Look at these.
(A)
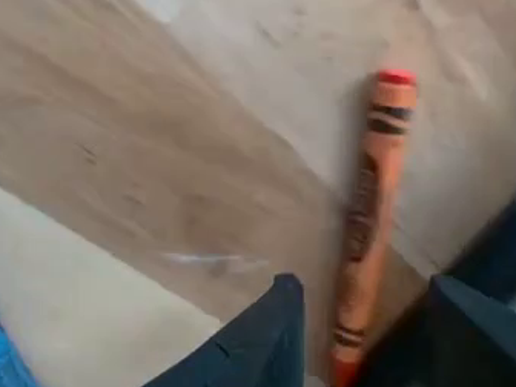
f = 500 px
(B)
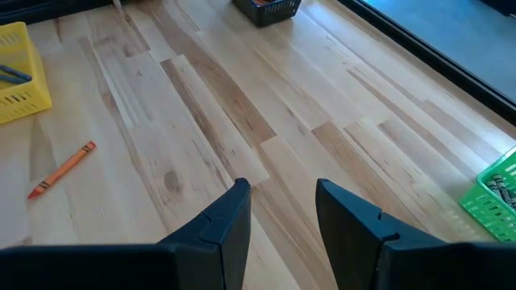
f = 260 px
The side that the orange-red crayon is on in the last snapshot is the left.
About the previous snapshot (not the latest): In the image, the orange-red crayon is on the right.
